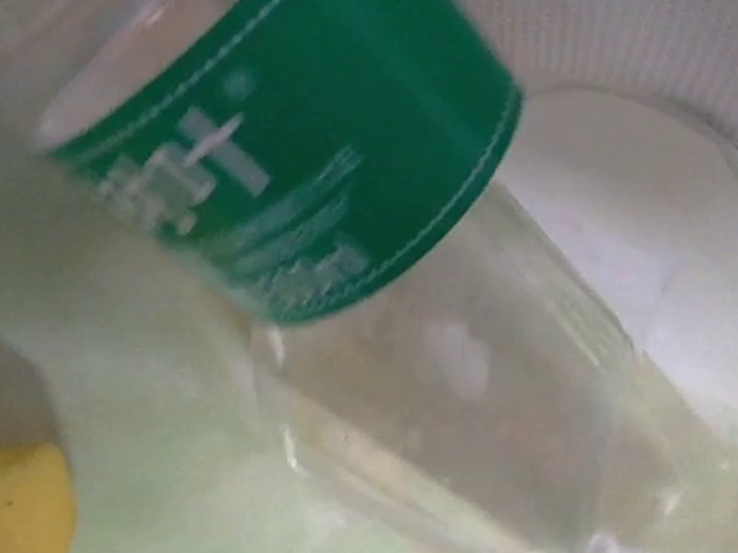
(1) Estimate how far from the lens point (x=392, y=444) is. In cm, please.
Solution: approx. 13.7cm
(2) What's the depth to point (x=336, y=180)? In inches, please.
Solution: approx. 2.6in
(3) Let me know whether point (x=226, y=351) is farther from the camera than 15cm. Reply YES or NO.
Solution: NO
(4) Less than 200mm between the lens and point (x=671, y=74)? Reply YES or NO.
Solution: YES
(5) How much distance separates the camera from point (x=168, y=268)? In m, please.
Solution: approx. 0.107m
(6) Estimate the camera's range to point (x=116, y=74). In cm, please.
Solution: approx. 9.8cm
